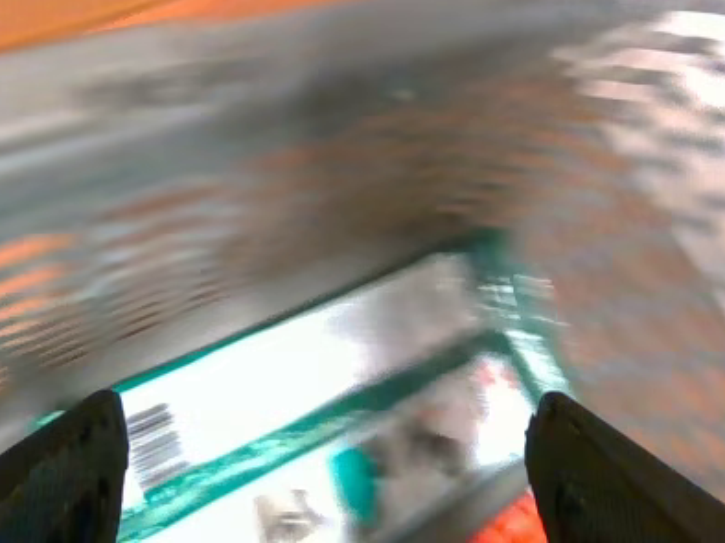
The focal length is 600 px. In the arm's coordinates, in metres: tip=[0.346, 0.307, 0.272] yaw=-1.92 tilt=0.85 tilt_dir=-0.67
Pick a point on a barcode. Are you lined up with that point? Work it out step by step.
Barcode: at (157, 450)
Going straight down, the gripper lands at: (157, 422)
Offset right in the picture ≈ 0.002 m
Offset up in the picture ≈ -0.014 m
Picture right, in the arm's axes = (cos(yaw), sin(yaw)) = (cos(-1.92), sin(-1.92)) = (-0.342, -0.940)
Picture up, in the arm's axes = (-sin(yaw), cos(yaw)) = (0.940, -0.342)
Move = offset right × picture right + offset up × picture up = 0.002 × (-0.342, -0.940) + (-0.014) × (0.940, -0.342) = (-0.014, 0.003) m
New position = tip + move = (0.346, 0.307) + (-0.014, 0.003) = (0.332, 0.310) m
Length of the move = √((-0.014)² + 0.003²) = 0.014 m
Lined up (within 0.02 m)? 0.014 < 0.02, so yes
